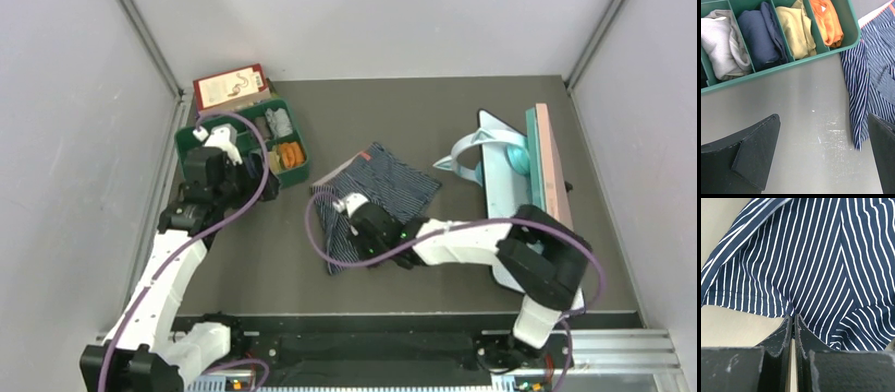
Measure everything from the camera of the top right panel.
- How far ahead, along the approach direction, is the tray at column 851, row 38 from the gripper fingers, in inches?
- Around 7.0 in forward.
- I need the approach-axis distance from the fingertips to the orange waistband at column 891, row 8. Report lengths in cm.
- 34.1 cm ahead.
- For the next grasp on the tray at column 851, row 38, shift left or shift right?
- Right, I think.
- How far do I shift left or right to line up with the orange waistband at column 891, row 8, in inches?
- Close to 6.7 in to the right.
